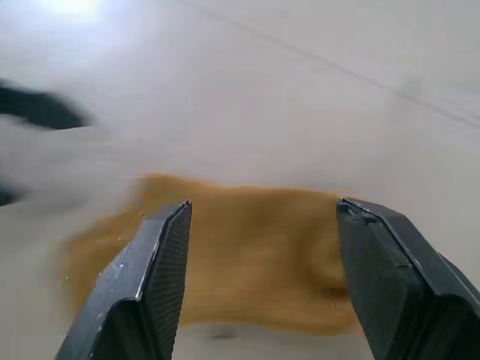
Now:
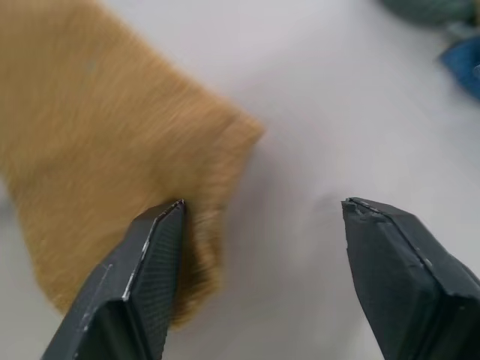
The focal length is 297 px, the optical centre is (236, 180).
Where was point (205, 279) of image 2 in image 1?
moved
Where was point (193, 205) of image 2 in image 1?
moved
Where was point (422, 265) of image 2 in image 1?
on the gripper
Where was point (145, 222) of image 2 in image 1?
on the gripper
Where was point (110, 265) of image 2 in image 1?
on the gripper
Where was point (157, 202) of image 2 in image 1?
moved
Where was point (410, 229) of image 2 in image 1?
on the gripper
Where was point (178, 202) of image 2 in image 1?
on the gripper
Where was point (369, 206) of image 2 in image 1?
on the gripper
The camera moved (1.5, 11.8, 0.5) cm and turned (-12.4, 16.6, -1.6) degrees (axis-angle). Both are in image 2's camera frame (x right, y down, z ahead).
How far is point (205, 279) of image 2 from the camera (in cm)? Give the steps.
Same point in image 1: it moved, so can't triangulate
Depth by eye ≈ 8.7 cm
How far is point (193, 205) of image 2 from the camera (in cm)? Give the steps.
Same point in image 1: it moved, so can't triangulate
Depth by eye ≈ 9.4 cm
